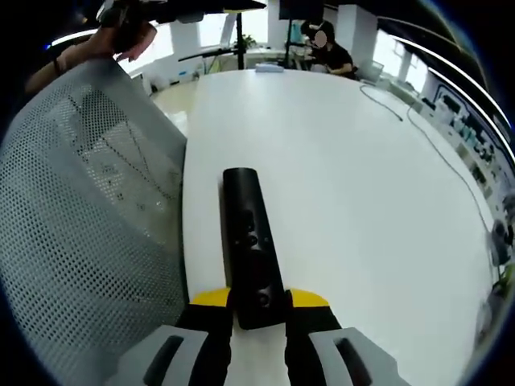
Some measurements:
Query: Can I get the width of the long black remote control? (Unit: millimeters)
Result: Something like 34 mm.
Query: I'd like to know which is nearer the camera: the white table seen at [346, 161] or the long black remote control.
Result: The long black remote control is nearer the lens.
